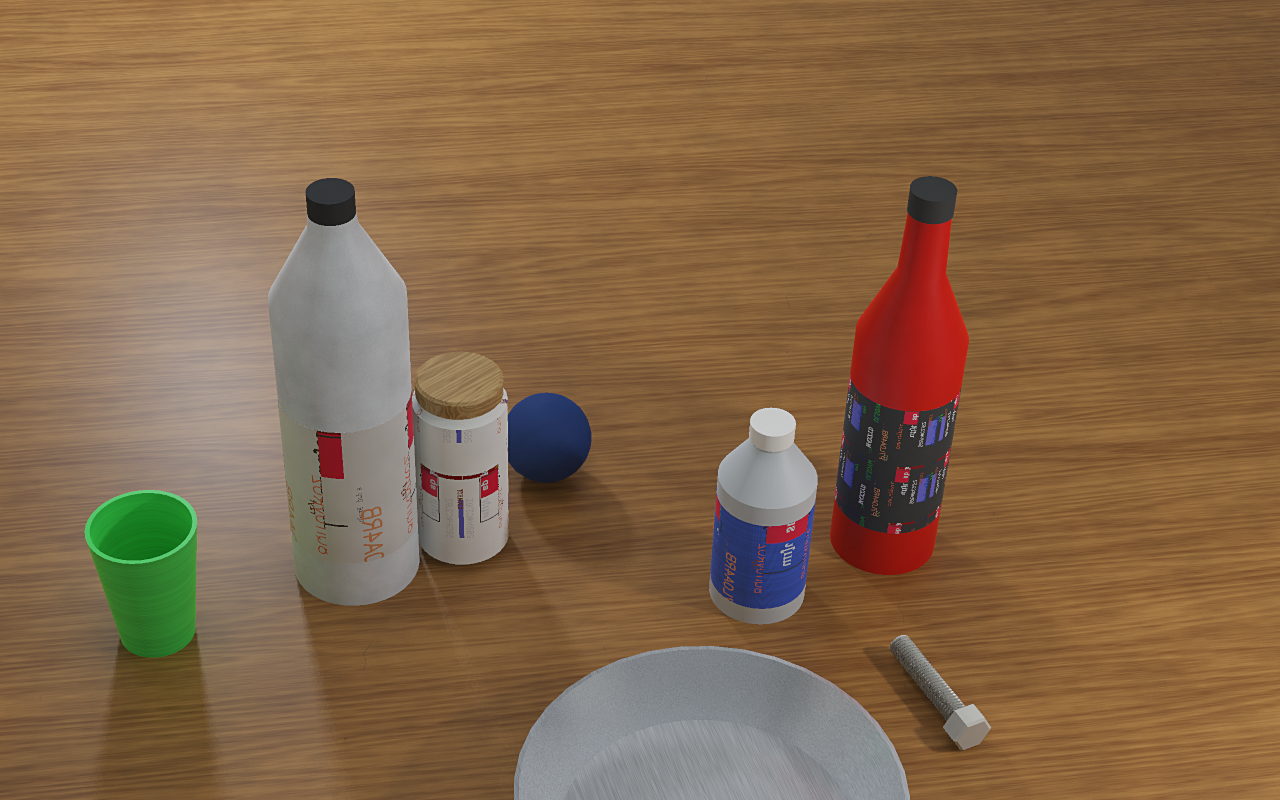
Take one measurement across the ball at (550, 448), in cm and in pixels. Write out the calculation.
True size ≈ 6.5 cm
Edge pixels: (550, 393), (550, 482)
Size in the image = 482 - 393 = 89 px
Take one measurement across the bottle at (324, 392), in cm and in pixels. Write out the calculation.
True size ≈ 8.5 cm
Edge pixels: (277, 396), (410, 387)
Size in the image = √((410 - 277)² + (396 - 387)²) = 133 px
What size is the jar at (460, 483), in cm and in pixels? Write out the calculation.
True size ≈ 15.5 cm
Edge pixels: (459, 352), (461, 564)
Size in the image = √((461 - 459)² + (564 - 352)²) = 212 px
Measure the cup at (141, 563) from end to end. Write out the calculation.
True size ≈ 11.0 cm
Edge pixels: (141, 490), (141, 655)
Size in the image = 655 - 490 = 165 px
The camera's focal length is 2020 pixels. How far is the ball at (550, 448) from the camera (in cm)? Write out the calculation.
Depth = focal length × true size / size in the image = 2020 × 6.5 / 89 = 147.5 cm
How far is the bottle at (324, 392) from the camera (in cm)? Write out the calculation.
Depth = focal length × true size / size in the image = 2020 × 8.5 / 133 = 129.1 cm
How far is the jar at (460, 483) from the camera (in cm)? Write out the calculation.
Depth = focal length × true size / size in the image = 2020 × 15.5 / 212 = 147.7 cm
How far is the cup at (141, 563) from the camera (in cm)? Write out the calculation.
Depth = focal length × true size / size in the image = 2020 × 11.0 / 165 = 134.7 cm
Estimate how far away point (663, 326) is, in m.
1.663
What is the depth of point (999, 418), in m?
1.583
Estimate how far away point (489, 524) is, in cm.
141.0
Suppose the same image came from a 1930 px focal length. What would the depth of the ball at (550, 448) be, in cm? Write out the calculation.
Depth = focal length × true size / size in the image = 1930 × 6.5 / 89 = 141.0 cm
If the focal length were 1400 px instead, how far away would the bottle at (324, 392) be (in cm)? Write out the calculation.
Depth = focal length × true size / size in the image = 1400 × 8.5 / 133 = 89.5 cm
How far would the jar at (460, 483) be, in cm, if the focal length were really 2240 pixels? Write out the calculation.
Depth = focal length × true size / size in the image = 2240 × 15.5 / 212 = 163.8 cm
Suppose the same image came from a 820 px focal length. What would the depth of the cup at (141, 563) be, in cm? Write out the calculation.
Depth = focal length × true size / size in the image = 820 × 11.0 / 165 = 54.7 cm
